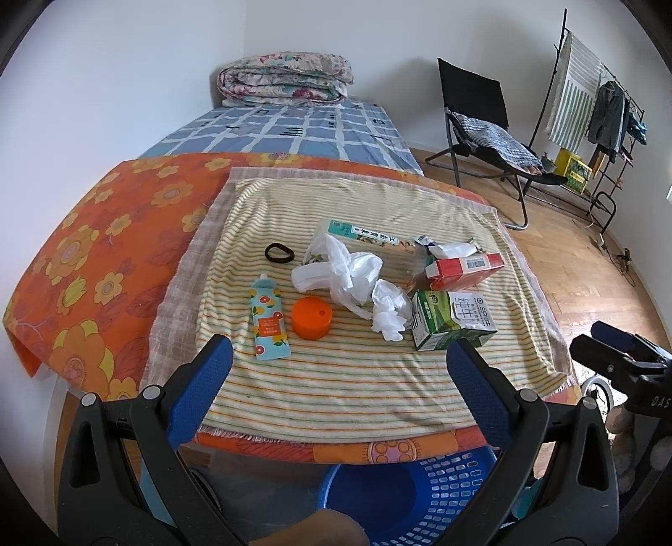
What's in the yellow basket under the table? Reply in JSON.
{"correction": "The basket under the table is blue, not yellow.", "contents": "It looks mostly empty from here."}
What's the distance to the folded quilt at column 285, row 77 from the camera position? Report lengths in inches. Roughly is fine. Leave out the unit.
43
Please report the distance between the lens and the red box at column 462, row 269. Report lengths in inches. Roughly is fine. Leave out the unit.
11
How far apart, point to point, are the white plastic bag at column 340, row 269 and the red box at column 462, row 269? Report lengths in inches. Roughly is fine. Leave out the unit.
6
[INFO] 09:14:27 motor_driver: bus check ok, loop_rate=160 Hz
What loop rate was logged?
160 Hz
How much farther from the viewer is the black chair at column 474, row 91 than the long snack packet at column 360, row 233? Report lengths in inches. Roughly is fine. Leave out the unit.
36
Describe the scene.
A table covered with a floral cloth and a striped cloth holds a tube, small boxes, crumpled white plastic and a round orange item. Behind it are a bed with a folded quilt, a black folding chair and a rack with clothes hanging on it. Two gripper jaws with blue pads reach in from the bottom of the view.
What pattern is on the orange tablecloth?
Large flowers
